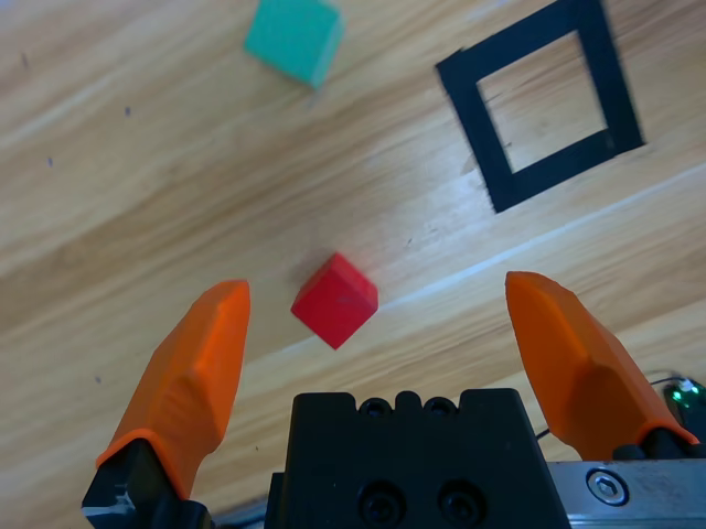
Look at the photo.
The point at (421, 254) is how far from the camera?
The estimated depth of the point at (421, 254) from the camera is 11.8 inches.

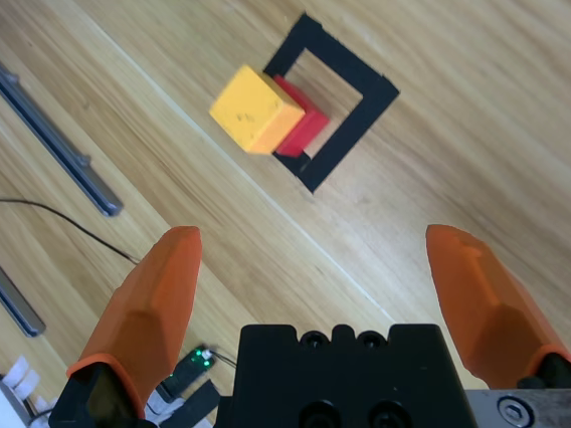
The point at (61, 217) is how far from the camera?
The estimated depth of the point at (61, 217) from the camera is 17.0 inches.

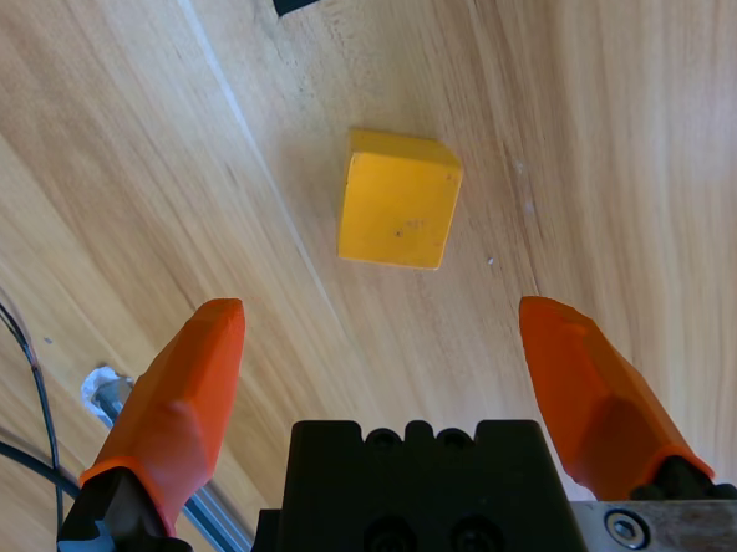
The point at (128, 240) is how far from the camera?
The estimated depth of the point at (128, 240) from the camera is 8.4 inches.

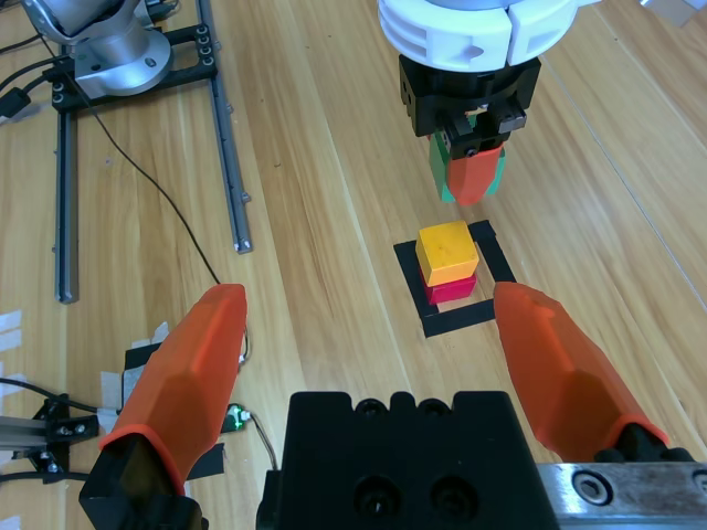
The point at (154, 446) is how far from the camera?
The estimated depth of the point at (154, 446) from the camera is 3.3 inches.

